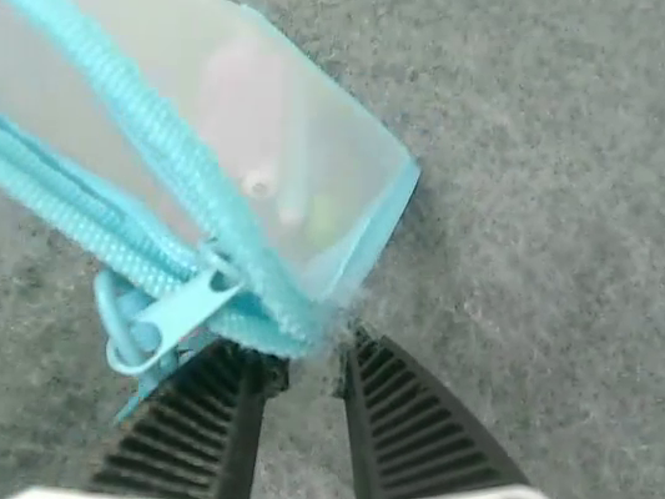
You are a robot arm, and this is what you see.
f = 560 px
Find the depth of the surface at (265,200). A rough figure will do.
I'd estimate 27 centimetres.
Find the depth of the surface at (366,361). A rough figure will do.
I'd estimate 11 centimetres.
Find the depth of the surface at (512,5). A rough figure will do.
I'd estimate 34 centimetres.
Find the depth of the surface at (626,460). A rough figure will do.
I'd estimate 27 centimetres.
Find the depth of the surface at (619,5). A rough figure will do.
I'd estimate 35 centimetres.
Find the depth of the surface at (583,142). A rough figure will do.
I'd estimate 32 centimetres.
